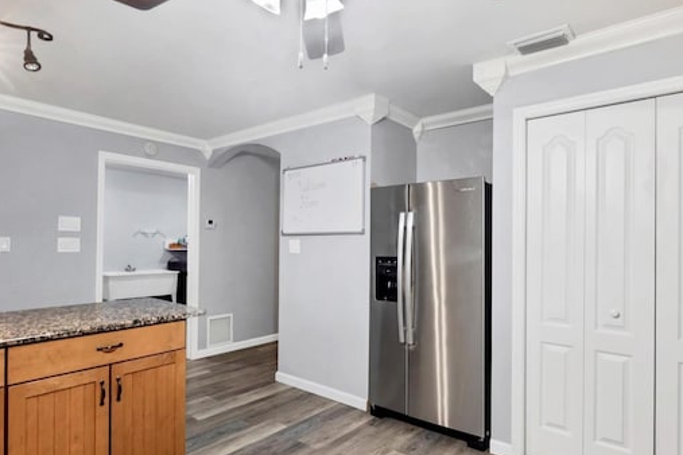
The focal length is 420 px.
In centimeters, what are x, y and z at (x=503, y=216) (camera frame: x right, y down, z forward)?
(100, -7, 269)

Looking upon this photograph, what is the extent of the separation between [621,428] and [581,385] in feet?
0.86

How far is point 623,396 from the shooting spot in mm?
2292

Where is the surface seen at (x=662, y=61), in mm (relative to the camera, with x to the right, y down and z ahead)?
(1626, -843, 2263)

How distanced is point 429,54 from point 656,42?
1.14 m

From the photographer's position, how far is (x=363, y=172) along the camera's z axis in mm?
3444

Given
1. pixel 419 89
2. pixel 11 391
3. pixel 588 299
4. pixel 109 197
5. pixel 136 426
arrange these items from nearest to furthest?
pixel 11 391
pixel 136 426
pixel 588 299
pixel 419 89
pixel 109 197

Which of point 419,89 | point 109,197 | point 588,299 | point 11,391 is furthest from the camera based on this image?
point 109,197

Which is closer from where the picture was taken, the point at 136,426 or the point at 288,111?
the point at 136,426

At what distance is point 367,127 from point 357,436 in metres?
2.30

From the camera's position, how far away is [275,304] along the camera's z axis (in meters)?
5.52

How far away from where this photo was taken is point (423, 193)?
3.01m

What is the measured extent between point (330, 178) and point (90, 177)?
2219mm

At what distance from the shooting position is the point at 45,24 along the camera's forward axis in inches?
85.6

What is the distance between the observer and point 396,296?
314 centimetres

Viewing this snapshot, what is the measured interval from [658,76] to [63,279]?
4.43 metres

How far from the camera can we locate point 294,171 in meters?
3.89

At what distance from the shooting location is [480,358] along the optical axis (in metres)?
2.75

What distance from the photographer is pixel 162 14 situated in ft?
6.88

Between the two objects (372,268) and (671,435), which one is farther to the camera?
(372,268)

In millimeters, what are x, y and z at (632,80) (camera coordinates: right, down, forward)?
(1522, -771, 2324)

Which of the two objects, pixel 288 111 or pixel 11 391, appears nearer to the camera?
pixel 11 391

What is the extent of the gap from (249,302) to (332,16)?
157 inches
